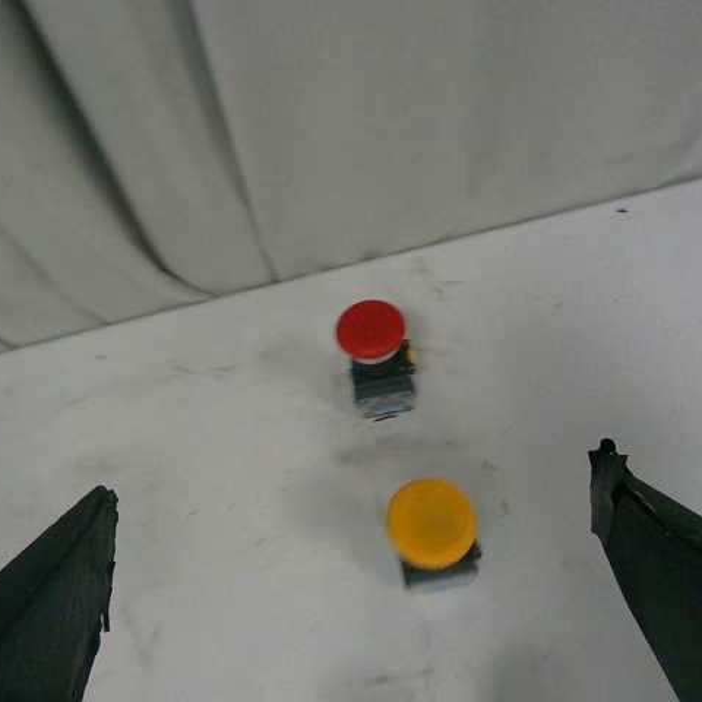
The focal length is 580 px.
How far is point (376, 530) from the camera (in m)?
0.326
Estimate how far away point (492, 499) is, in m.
0.319
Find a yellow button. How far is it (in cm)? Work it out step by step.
Location: (429, 524)
Endpoints: (419, 478), (445, 571)
Size in the image = √((445 - 419)² + (571 - 478)²) = 97 px
Real size ≈ 4.0 cm
Depth = focal length × real size / size in the image = 580 × 4.0 / 97 = 23.9 cm
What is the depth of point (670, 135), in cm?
34.9
